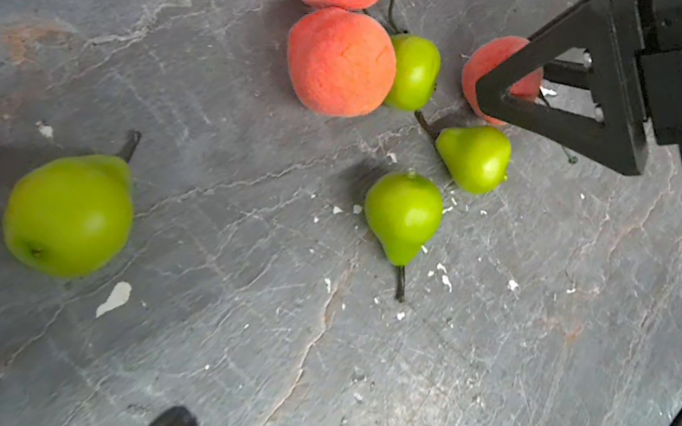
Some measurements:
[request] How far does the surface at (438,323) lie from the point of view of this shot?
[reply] 0.261 m
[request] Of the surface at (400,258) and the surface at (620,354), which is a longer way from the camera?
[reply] The surface at (620,354)
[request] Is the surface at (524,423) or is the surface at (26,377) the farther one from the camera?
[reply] The surface at (524,423)
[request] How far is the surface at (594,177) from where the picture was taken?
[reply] 0.315 m
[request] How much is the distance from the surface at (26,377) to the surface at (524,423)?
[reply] 0.192 m
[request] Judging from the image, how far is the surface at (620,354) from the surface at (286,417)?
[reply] 0.183 m
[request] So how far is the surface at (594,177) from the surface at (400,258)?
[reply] 0.144 m
